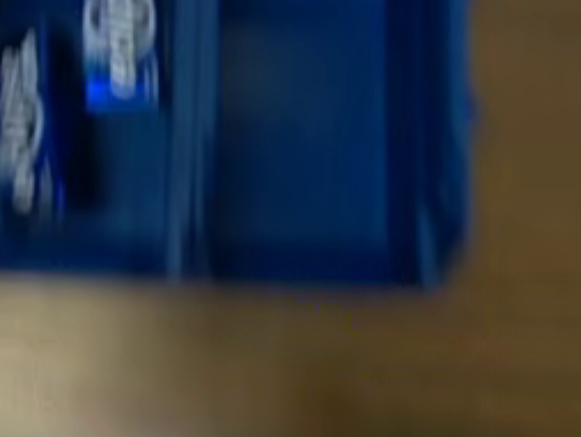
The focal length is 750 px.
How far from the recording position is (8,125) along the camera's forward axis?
30.2 centimetres

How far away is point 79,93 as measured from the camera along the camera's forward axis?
1.065 feet

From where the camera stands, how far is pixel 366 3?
0.365 meters

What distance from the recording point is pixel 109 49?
317 mm

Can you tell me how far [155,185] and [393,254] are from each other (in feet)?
0.360

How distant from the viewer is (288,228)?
13.45 inches

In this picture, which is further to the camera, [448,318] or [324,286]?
[448,318]

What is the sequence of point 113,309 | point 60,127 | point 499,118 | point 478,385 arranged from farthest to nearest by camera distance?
1. point 499,118
2. point 478,385
3. point 113,309
4. point 60,127

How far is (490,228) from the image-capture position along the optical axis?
1.183ft

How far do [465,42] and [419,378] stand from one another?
0.485 feet

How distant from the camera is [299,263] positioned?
0.326 m

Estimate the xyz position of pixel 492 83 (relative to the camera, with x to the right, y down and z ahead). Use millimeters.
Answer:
(96, -64, 374)

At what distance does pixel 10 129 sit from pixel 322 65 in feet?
0.476

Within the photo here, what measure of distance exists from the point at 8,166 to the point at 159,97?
7.1cm

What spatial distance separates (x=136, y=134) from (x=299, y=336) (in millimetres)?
116

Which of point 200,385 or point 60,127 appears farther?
point 200,385

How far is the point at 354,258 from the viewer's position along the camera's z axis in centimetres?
33.6

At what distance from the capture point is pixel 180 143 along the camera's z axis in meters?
0.260

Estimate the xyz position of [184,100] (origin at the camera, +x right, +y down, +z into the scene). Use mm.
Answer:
(-37, -41, 262)

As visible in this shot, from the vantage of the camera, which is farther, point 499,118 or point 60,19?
point 499,118

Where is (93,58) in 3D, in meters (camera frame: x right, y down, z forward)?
(-0.084, -0.068, 0.316)

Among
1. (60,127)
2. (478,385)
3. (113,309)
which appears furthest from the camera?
(478,385)

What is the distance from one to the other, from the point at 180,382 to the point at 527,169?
19.1 cm
